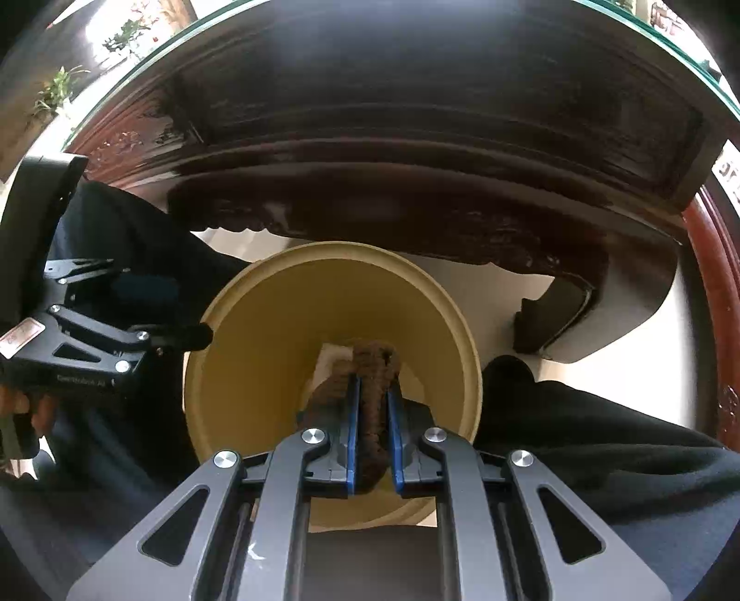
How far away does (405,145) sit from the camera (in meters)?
0.185

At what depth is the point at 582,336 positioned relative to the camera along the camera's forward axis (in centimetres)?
29.1

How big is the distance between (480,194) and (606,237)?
0.394 feet

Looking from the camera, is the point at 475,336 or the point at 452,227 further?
the point at 475,336

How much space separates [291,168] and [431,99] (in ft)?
0.463

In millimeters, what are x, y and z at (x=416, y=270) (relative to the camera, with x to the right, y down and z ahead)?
(43, -36, 254)

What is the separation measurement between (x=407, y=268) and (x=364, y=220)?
0.061m

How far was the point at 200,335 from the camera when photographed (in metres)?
0.144

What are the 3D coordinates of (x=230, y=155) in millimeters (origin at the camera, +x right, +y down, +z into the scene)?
(-140, -158, 233)

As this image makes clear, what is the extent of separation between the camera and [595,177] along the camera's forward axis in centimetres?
14.2

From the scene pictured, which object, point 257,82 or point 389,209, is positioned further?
point 389,209

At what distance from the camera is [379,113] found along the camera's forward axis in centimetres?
16.8

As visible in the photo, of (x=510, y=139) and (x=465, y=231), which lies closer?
(x=510, y=139)

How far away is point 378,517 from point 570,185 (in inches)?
11.81

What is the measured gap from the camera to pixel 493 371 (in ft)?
1.378

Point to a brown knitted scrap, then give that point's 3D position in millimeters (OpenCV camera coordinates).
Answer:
[373, 370], at (2, 25, 116)

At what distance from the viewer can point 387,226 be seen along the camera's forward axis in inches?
10.09

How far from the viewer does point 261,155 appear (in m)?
0.226
